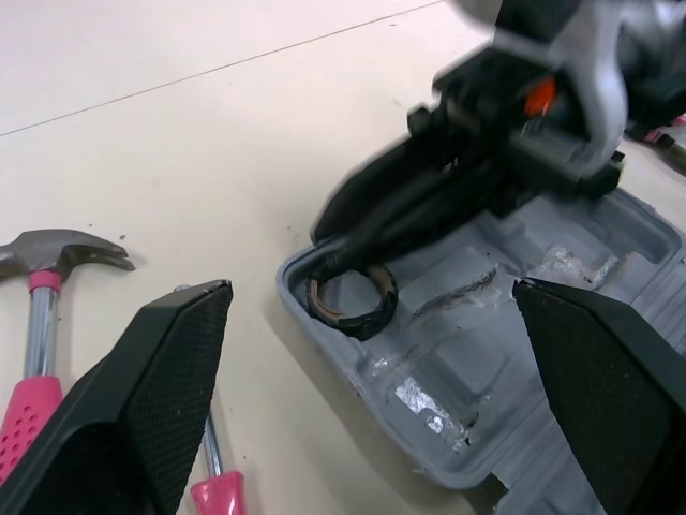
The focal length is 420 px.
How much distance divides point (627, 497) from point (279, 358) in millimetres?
159

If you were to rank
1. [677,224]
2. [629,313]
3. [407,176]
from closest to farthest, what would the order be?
[629,313] < [407,176] < [677,224]

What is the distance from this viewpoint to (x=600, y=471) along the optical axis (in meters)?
0.071

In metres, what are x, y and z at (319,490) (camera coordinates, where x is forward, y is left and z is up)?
(0.171, 0.009, -0.095)

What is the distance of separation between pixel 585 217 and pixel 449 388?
0.148 meters

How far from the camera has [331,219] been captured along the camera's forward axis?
0.612ft

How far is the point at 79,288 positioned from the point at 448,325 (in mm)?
189

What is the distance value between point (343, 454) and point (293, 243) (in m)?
0.117

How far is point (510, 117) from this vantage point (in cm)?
14.2

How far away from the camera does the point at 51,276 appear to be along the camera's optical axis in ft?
0.660

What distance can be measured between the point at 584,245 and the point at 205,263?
0.726ft

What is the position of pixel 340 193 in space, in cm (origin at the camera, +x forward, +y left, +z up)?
(18.2, 0.1, 2.8)

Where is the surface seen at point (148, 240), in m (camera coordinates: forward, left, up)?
(0.240, 0.110, 0.010)

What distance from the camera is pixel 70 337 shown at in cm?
20.2

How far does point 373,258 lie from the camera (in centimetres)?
19.7

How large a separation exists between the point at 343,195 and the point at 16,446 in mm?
155

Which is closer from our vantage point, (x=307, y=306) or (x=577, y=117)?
(x=577, y=117)

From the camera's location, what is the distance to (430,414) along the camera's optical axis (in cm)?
18.5

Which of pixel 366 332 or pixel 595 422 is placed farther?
pixel 366 332

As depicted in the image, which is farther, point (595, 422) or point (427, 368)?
point (427, 368)

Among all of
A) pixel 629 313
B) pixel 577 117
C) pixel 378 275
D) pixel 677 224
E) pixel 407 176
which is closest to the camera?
pixel 629 313

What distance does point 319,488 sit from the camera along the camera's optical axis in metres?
0.171

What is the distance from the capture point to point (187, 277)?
22.8 centimetres
